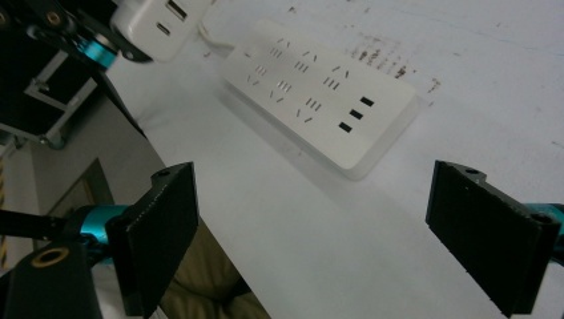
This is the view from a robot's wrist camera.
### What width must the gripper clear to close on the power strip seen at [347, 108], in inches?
Approx. 3.4 inches.

